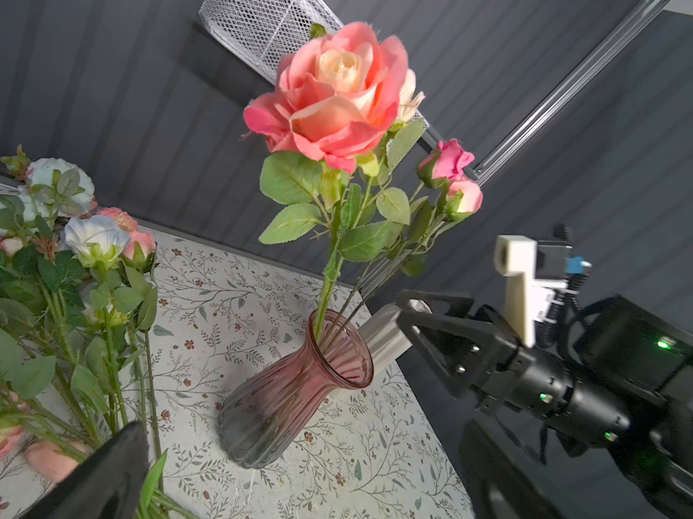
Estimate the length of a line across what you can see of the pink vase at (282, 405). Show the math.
Real size ≈ 22.4 cm
Edge pixels: (230, 458), (357, 332)
Size in pixels = √((357 - 230)² + (458 - 332)²) = 179 px
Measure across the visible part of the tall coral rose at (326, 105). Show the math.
Real size ≈ 6.6 cm
Edge pixels: (294, 150), (376, 38)
Size in pixels = √((376 - 294)² + (150 - 38)²) = 139 px
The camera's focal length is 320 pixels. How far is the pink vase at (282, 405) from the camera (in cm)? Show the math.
Depth = focal length · real size / size in pixels = 320 · 22.4 / 179 = 40.0 cm
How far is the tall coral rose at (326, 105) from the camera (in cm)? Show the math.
Depth = focal length · real size / size in pixels = 320 · 6.6 / 139 = 15.2 cm
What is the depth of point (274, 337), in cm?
63.5
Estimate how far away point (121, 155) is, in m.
0.554
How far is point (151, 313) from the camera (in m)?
0.447
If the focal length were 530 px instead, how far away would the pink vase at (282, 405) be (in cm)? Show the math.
Depth = focal length · real size / size in pixels = 530 · 22.4 / 179 = 66.3 cm
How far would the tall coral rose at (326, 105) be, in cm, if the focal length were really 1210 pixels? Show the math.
Depth = focal length · real size / size in pixels = 1210 · 6.6 / 139 = 57.5 cm
